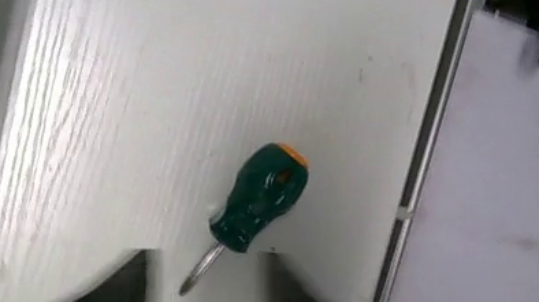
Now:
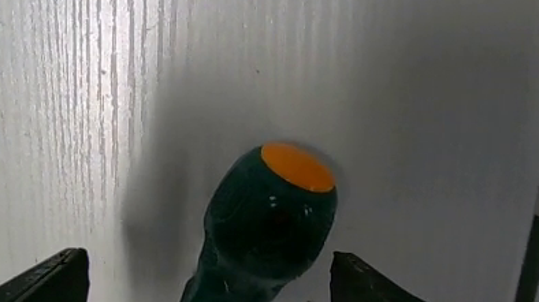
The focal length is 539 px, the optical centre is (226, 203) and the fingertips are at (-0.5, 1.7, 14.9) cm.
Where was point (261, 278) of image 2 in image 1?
[269, 205]
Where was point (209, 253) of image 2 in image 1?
[241, 190]
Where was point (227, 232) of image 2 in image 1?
[255, 178]
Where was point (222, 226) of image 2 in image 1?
[252, 174]
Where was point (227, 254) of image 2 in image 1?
[253, 190]
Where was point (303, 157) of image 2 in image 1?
[295, 151]
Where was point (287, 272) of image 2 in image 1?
[281, 206]
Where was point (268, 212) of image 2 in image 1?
[280, 170]
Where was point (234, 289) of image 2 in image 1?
[252, 211]
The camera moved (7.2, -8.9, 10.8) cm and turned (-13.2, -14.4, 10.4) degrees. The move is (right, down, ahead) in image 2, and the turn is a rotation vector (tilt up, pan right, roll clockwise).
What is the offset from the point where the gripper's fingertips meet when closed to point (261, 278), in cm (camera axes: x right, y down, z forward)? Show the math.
In image 1: (269, 205)
Lens distortion: small
Without the rotation = (269, 205) rotated by (13.2, 14.4, -10.4) degrees = (402, 54)
Shift in y = 54 - 278 = -224 px
Pixels from centre = 54 - 203 = -149 px
Depth = (focal length · move down - pixels from centre · move ahead) / shift = (539 · (-8.9) - (-149) · 10.8) / (-224) = (-4797.1 - (-1609.2)) / (-224) = -3187.9 / (-224) = 14.2 cm
Right of the camera = (x - centre x) · depth / focal length = (261 - 226) · 14.2 / 539 = 0.9 cm
Down from the camera = (y - centre y) · depth / focal length = (278 - 203) · 14.2 / 539 = 2.0 cm
Offset = (right, down, depth) - fingertips = (0.9, 2.0, 14.2) - (-0.5, 1.7, 14.9) = (1.4, 0.3, -0.7) cm
If I closed now, would that point be between the fingertips? yes
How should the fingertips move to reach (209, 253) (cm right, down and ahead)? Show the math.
In image 1: (241, 190)
Lens distortion: small
Without the rotation = (241, 190) rotated by (13.2, 14.4, -10.4) degrees = (369, 44)
Shift in y = 44 - 253 = -209 px
Pixels from centre = 44 - 203 = -159 px
Depth = (focal length · move down - pixels from centre · move ahead) / shift = (539 · (-8.9) - (-159) · 10.8) / (-209) = (-4797.1 - (-1717.2)) / (-209) = -3079.9 / (-209) = 14.7 cm
Right of the camera = (x - centre x) · depth / focal length = (209 - 226) · 14.7 / 539 = -0.5 cm
Down from the camera = (y - centre y) · depth / focal length = (253 - 203) · 14.7 / 539 = 1.4 cm
Offset = (right, down, depth) - fingertips = (-0.5, 1.4, 14.7) - (-0.5, 1.7, 14.9) = (0.0, -0.3, -0.2) cm
If I closed now, would that point be between the fingertips? yes
